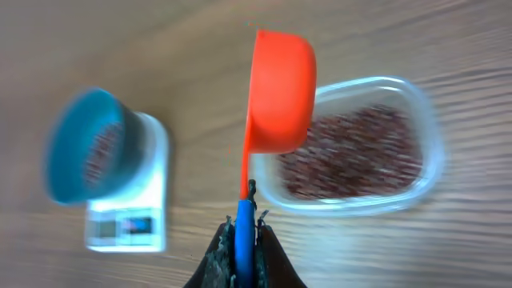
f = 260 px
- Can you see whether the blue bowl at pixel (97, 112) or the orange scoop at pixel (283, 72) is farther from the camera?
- the blue bowl
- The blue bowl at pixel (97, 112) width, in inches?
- approx. 6.5in
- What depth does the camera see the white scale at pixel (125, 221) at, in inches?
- approx. 15.7in
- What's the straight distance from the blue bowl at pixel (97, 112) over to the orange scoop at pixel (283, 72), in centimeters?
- approx. 40.9cm
